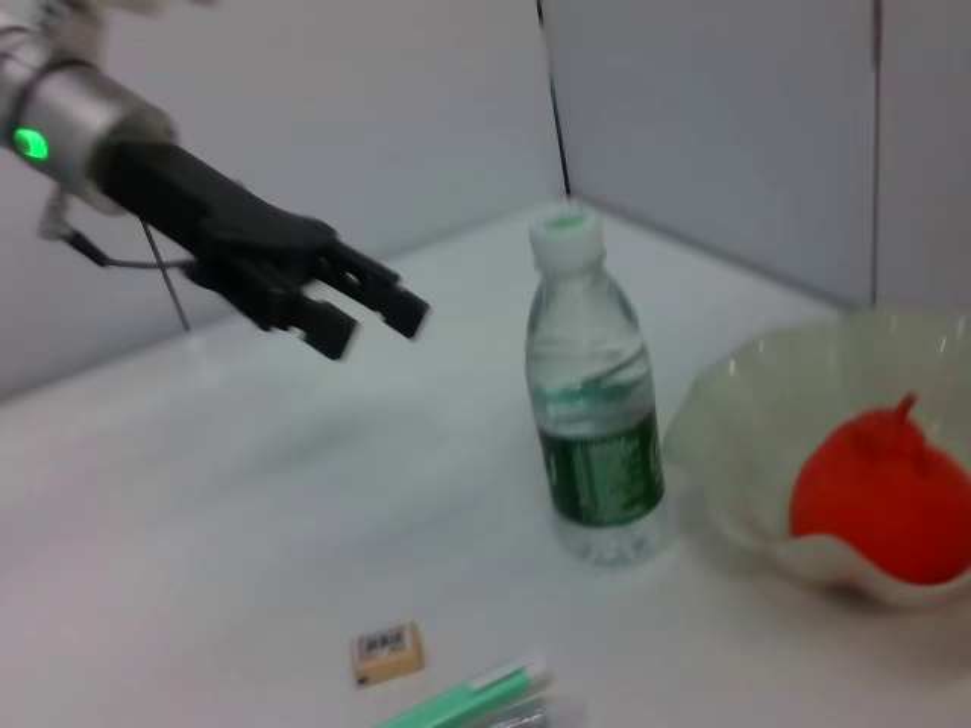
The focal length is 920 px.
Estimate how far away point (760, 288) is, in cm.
70.5
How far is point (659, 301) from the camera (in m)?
0.719
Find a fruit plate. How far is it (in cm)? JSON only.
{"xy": [747, 428], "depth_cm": 50.4}
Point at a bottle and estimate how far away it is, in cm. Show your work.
Position in the image: (587, 363)
Opposite edges: (532, 398), (651, 374)
Size in the image = sqrt((651 - 532)^2 + (398 - 374)^2) = 121 px
Physical size: about 5.7 cm
Distance from the camera = focal length * physical size / size in the image = 920 * 5.7 / 121 = 43.3 cm
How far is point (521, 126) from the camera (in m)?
0.912
